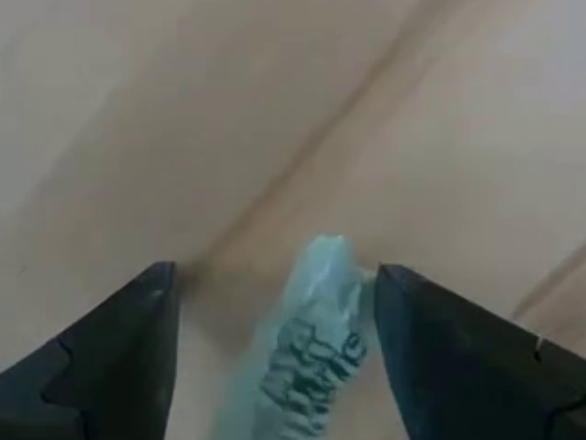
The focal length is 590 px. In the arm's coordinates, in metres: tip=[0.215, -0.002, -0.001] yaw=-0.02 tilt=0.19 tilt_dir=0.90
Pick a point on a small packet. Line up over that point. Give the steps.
Small packet: pixel (300, 362)
Going straight down, the gripper lands at: (280, 288)
Error right in the picture ≈ 0.004 m
Error up in the picture ≈ -0.016 m
Picture right, in the arm's axes = (cos(yaw), sin(yaw)) = (cos(-0.02), sin(-0.02)) = (1.000, -0.020)
Picture up, in the arm's axes = (-sin(yaw), cos(yaw)) = (0.020, 1.000)
Move = error right · picture right + error up · picture up = 0.004 · (1.000, -0.020) + (-0.016) · (0.020, 1.000) = (0.004, -0.016) m
Target = tip + move = (0.215, -0.002) + (0.004, -0.016) = (0.219, -0.018) m
Distance to move = √(0.004² + (-0.016)²) = 0.016 m
Lined up to begin with (within 0.02 m)? 0.016 < 0.02, so yes
